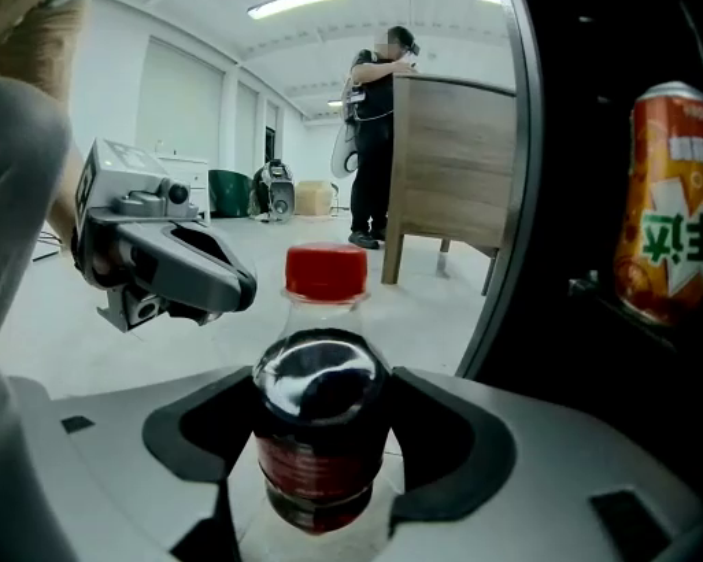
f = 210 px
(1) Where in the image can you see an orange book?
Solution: I can't answer that: there isn't an orange book in the photo.
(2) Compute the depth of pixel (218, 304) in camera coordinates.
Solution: 9.0 centimetres.
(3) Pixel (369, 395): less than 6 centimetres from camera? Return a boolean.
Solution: False
